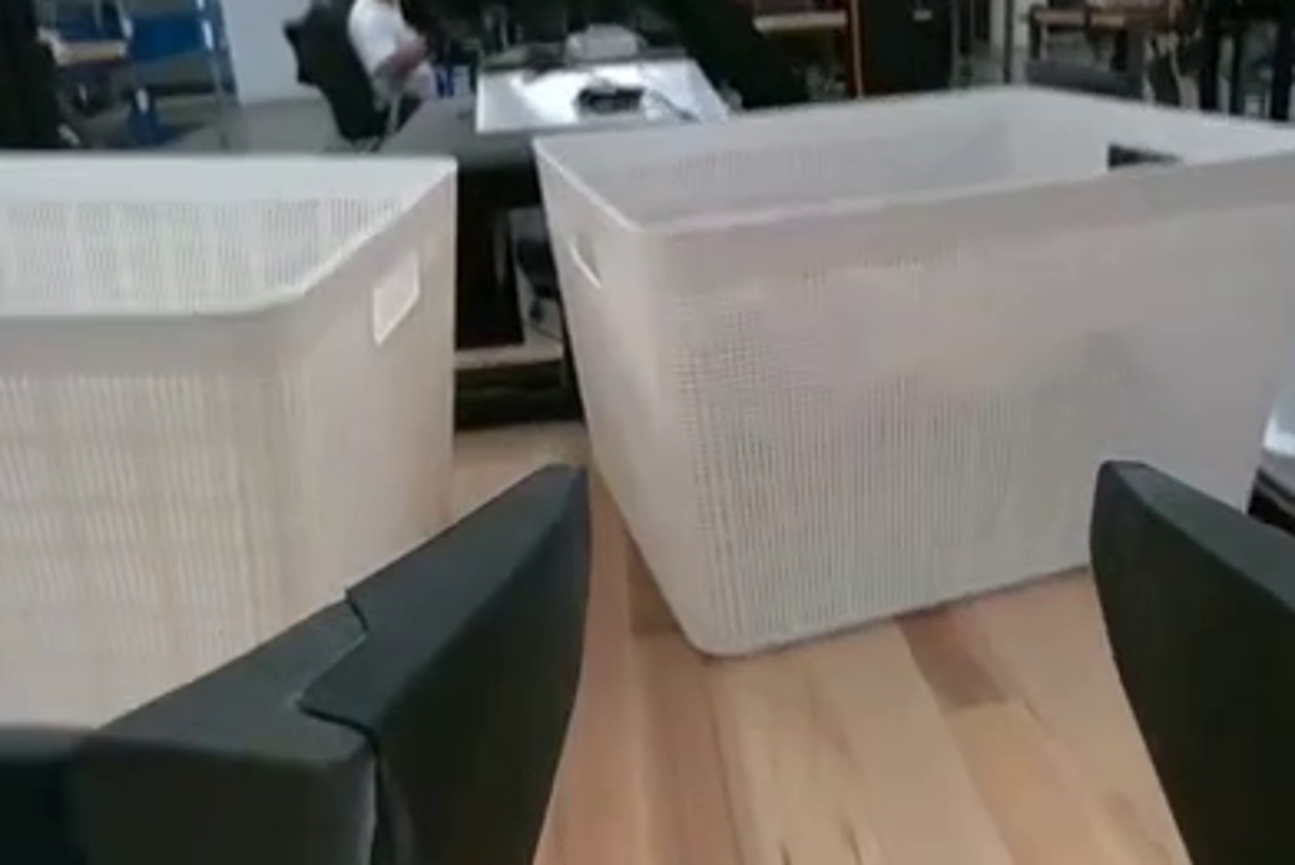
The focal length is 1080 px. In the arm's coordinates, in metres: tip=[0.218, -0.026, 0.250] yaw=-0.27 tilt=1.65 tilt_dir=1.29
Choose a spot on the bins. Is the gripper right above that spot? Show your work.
Bins: pixel (938, 359)
Where the gripper would land: below the image
Offset right in the image ≈ 0.077 m
Offset up in the image ≈ 0.360 m
Image right, in the arm's axes = (cos(yaw), sin(yaw)) = (cos(-0.27), sin(-0.27)) = (0.964, -0.267)
Image up, in the arm's axes = (-sin(yaw), cos(yaw)) = (0.267, 0.964)
Move = offset right · image right + offset up · image up = 0.077 · (0.964, -0.267) + 0.360 · (0.267, 0.964) = (0.170, 0.326) m
Goal = tip + move = (0.218, -0.026) + (0.170, 0.326) = (0.388, 0.300) m
Length of the move = √(0.170² + 0.326²) = 0.368 m
Lined up (within 0.02 m)? 0.368 ≥ 0.02, so no
